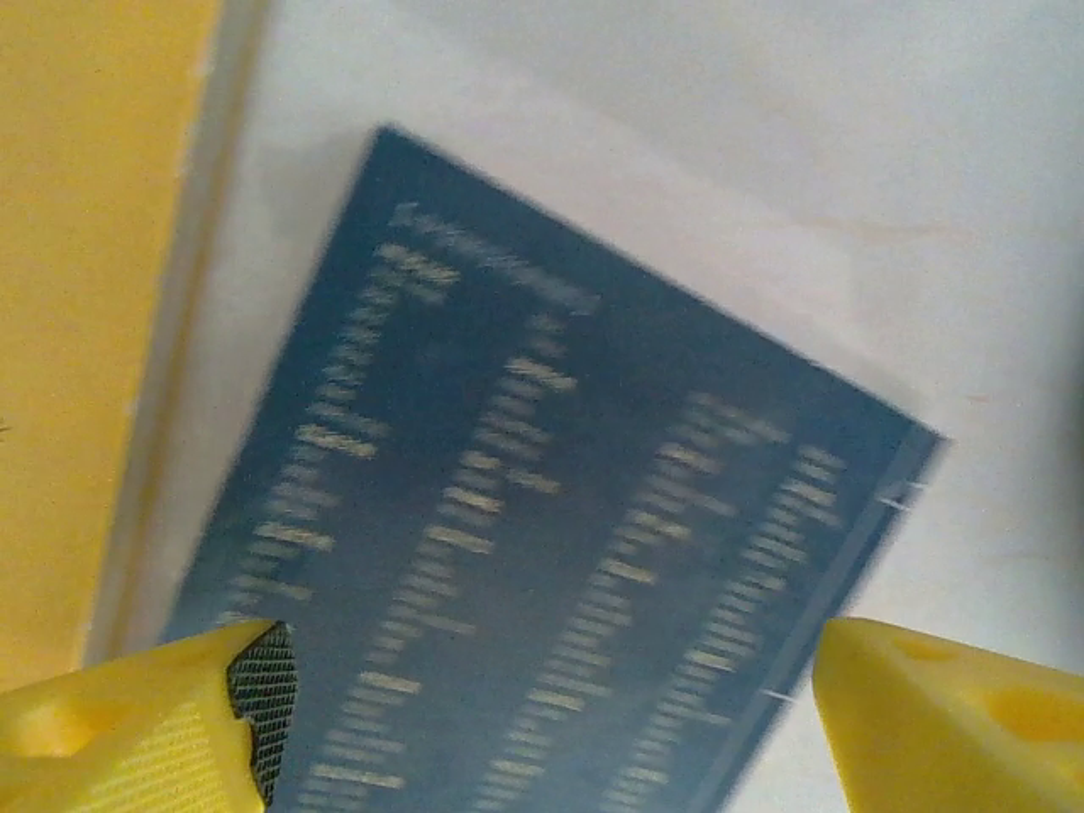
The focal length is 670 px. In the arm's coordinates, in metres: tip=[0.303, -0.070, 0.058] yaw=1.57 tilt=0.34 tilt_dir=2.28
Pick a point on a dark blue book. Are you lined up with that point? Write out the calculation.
Dark blue book: at (559, 492)
Spot straight below the gripper: (506, 543)
Offset right in the picture: about 0.010 m
Offset up in the picture: about 0.010 m
Picture right, in the arm's axes = (cos(yaw), sin(yaw)) = (cos(1.57), sin(1.57)) = (0.001, 1.000)
Picture up, in the arm's axes = (-sin(yaw), cos(yaw)) = (-1.000, 0.001)
Move = offset right * picture right + offset up * picture up = 0.010 * (0.001, 1.000) + 0.010 * (-1.000, 0.001) = (-0.010, 0.010) m
New position = tip + move = (0.303, -0.070) + (-0.010, 0.010) = (0.293, -0.060) m
Distance to move = sqrt((-0.010)^2 + 0.010^2) = 0.014 m
Lined up (within 0.02 m)? 0.014 < 0.02, so yes
